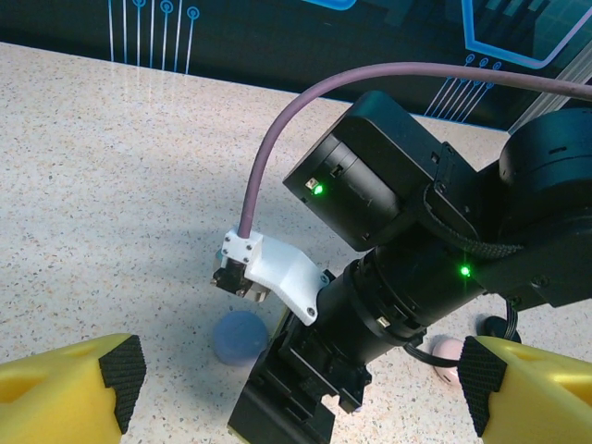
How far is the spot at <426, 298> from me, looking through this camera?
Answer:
Along the camera's viewing axis, the spot at <426, 298> is 19 centimeters out.
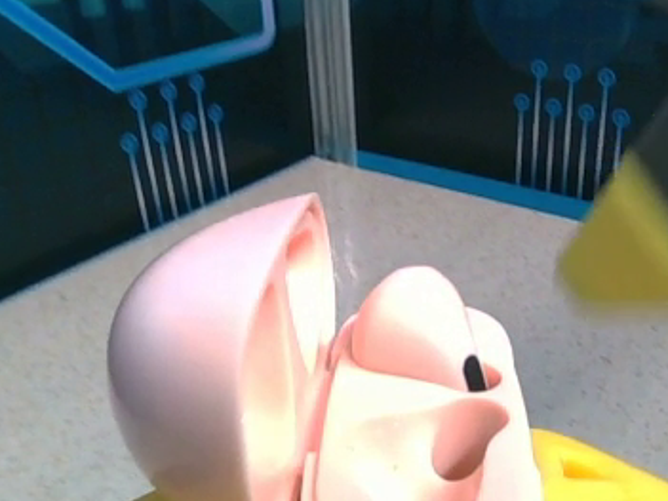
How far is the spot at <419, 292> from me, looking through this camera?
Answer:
Along the camera's viewing axis, the spot at <419, 292> is 8 centimeters out.
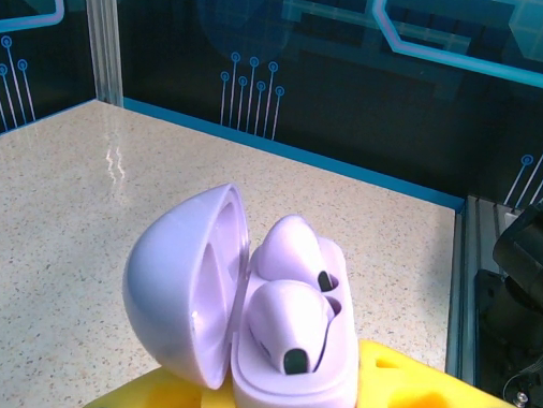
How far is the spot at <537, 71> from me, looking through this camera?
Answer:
Along the camera's viewing axis, the spot at <537, 71> is 58 centimeters out.
